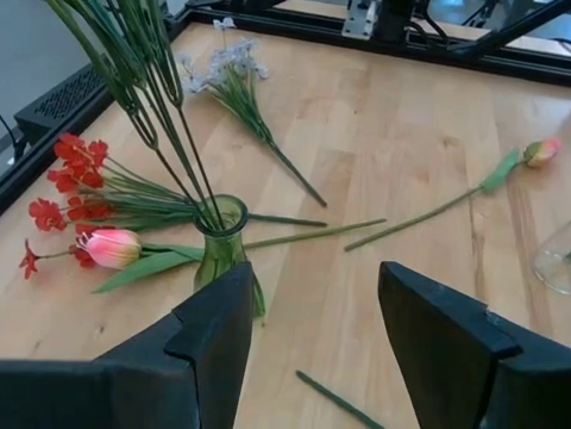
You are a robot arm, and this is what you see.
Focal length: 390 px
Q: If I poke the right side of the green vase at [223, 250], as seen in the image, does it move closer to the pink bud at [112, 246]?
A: yes
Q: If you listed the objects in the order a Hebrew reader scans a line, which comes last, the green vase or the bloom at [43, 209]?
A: the bloom
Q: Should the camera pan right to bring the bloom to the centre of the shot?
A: no
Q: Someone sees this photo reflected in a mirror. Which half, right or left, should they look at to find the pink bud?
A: right
